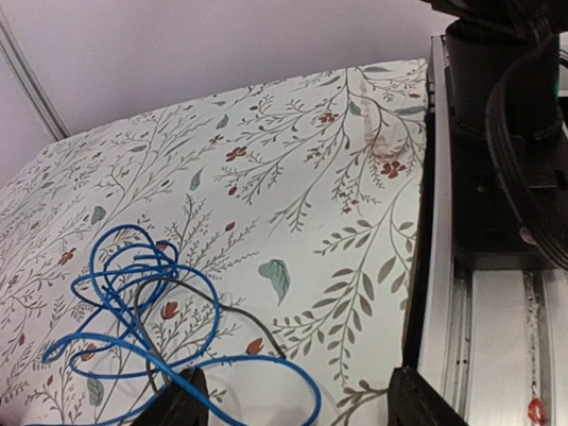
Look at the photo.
> need distance the surface at (x=178, y=295) to the surface at (x=275, y=69)
Use a full sentence.
The surface at (x=178, y=295) and the surface at (x=275, y=69) sit about 13.7 inches from each other.
> the depth at the surface at (x=275, y=69)? Use a full sentence.
The distance from the camera to the surface at (x=275, y=69) is 17.4 inches.
> Let me know whether the surface at (x=499, y=234) is farther from the camera than 10 inches. True or false?
false
> what's the real distance the surface at (x=529, y=0) to the surface at (x=324, y=68)
Use a full sentence.
The surface at (x=529, y=0) and the surface at (x=324, y=68) sit about 13.6 inches from each other.
> Please report the distance between the lens and the surface at (x=67, y=60). Use a full sentence.
The camera is separated from the surface at (x=67, y=60) by 21.2 inches.
> Estimate the camera's range to the surface at (x=392, y=198). Use a full sentence.
Seen from the camera, the surface at (x=392, y=198) lies at a depth of 7.2 inches.
> Give the 3D distance separating the surface at (x=499, y=234) and the surface at (x=67, y=60). Use a full sentence.
The estimated distance from the surface at (x=67, y=60) to the surface at (x=499, y=234) is 27.3 inches.
> Depth estimate for the surface at (x=324, y=68), please. Tell me briefly.
The camera depth at the surface at (x=324, y=68) is 16.5 inches.
